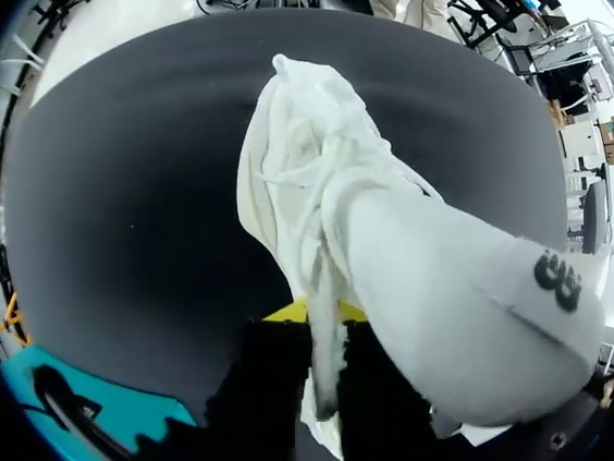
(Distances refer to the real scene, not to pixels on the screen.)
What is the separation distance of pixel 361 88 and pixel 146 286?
266 mm

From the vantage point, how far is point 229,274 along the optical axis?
174 mm

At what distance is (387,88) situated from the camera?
7.22 inches

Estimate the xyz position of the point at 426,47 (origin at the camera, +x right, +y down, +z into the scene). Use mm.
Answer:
(147, -227, 189)

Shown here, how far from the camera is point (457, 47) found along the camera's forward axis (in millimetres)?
198

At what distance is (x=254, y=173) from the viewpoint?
0.147 m

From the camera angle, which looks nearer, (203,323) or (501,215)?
(203,323)

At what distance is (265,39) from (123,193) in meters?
0.195

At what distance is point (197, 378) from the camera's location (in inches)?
6.90

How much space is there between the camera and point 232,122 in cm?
16.5

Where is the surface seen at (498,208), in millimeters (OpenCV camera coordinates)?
(243, -23, 216)

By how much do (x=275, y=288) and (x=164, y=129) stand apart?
0.545 ft

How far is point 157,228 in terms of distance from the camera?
0.162 meters

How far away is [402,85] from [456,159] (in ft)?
0.323

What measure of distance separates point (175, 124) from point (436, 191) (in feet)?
0.799

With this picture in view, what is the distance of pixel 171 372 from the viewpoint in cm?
17.1

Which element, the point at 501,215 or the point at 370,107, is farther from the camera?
the point at 501,215

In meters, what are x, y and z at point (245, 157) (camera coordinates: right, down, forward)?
(-0.043, -0.050, 0.151)

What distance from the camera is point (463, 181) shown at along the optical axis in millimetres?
203

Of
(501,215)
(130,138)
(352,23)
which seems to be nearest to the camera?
(130,138)

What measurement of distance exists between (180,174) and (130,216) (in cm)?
6.2

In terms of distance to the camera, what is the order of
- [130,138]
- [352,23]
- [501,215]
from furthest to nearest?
[501,215]
[352,23]
[130,138]
